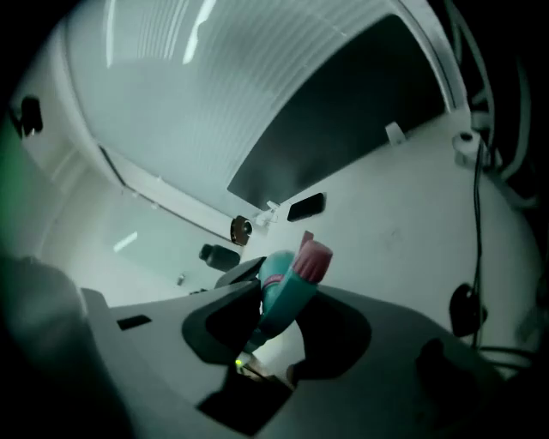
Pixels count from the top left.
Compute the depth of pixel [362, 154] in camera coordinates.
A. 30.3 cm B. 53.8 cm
A.
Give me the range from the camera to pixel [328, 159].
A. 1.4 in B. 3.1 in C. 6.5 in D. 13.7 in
D.
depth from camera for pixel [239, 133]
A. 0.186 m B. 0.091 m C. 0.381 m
C.
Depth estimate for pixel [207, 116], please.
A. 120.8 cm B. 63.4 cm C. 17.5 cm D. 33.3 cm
D.
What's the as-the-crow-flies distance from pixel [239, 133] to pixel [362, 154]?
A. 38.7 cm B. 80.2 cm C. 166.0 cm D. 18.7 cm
A.
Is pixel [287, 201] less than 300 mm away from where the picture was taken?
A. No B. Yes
A.
